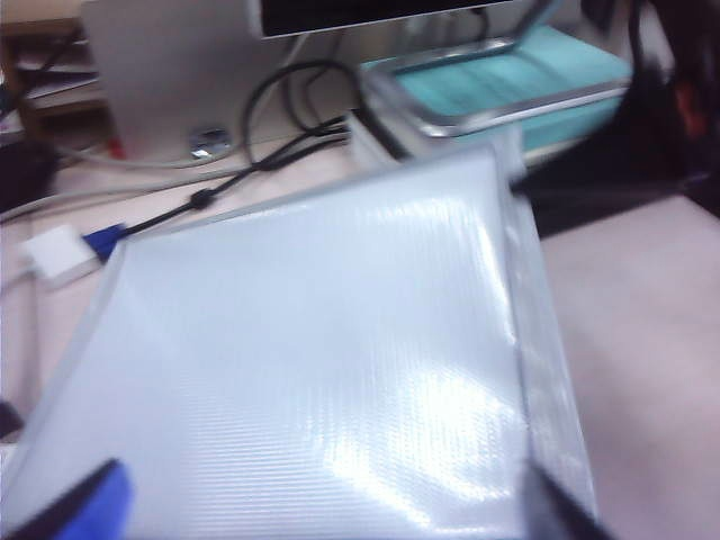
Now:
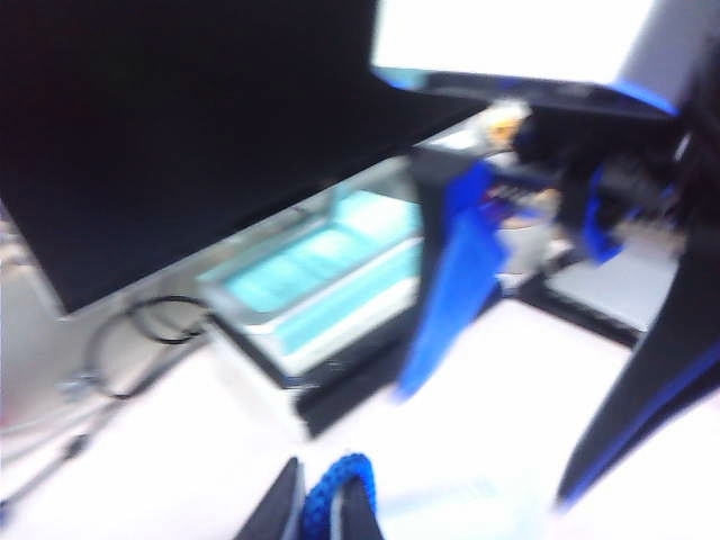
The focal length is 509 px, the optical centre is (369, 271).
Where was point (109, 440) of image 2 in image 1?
[238, 204]
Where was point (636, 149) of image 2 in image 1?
out of view
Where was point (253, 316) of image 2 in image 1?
[431, 116]
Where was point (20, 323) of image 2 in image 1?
[173, 52]
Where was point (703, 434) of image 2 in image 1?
out of view
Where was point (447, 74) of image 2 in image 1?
moved
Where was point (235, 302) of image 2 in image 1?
[406, 97]
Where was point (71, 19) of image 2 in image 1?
out of view
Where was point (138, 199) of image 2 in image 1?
out of view
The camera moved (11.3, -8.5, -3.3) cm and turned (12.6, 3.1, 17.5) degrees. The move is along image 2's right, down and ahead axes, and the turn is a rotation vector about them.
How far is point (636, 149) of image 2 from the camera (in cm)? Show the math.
In image 1: out of view, so can't triangulate
Depth ≈ 15.5 cm
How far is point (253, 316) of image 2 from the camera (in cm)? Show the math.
In image 1: (431, 116)
Lens distortion: small
Without the rotation = (431, 116) rotated by (-12.6, -3.1, -17.5) degrees = (371, 224)
Disparity in x = 371 - 253 = 118 px
Pixels from centre = 371 - 369 = 2 px
Depth = (focal length * move right - pixels from centre * move ahead) / disparity = (509 * 11.3 - 2 * (-3.3)) / 118 = (5751.7 - (-6.6)) / 118 = 5758.3 / 118 = 48.8 cm
